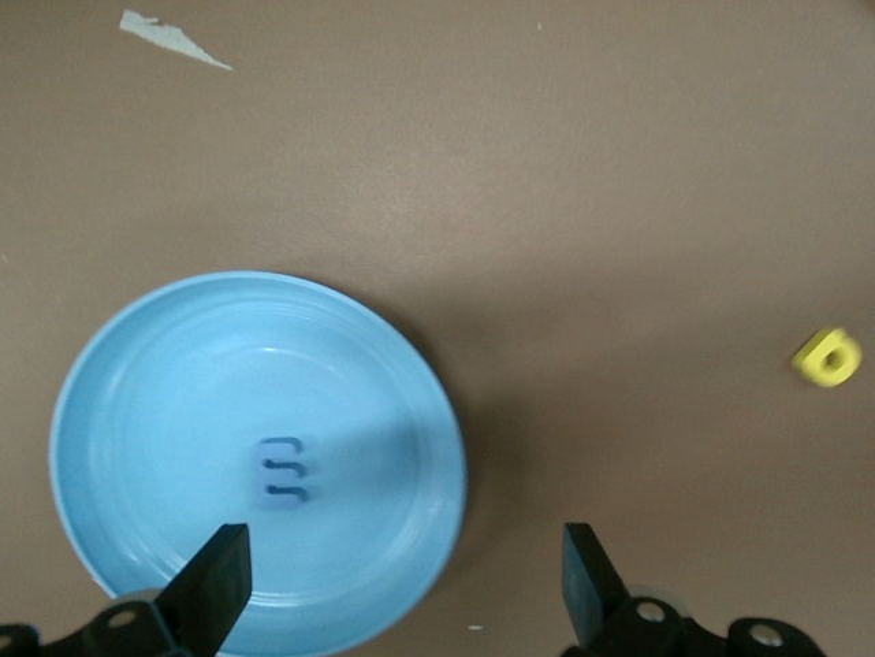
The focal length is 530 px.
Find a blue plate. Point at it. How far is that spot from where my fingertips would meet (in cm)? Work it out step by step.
Where the fingertips would meet: pixel (408, 535), depth ~ 16.4 cm
Blue plate: pixel (151, 398), depth ~ 26.2 cm
Ahead = object depth - fingertip depth = 26.2 - 16.4 = 9.8 cm
Right of the fingertips ~ -13.4 cm
Down from the fingertips ~ -3.0 cm
Distance = sqrt(ahead**2 + right**2 + down**2) = sqrt(9.8**2 + (-13.4)**2 + (-3.0)**2) = 16.9 cm
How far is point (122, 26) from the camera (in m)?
0.246
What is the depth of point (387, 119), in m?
0.253
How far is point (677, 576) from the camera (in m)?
0.290
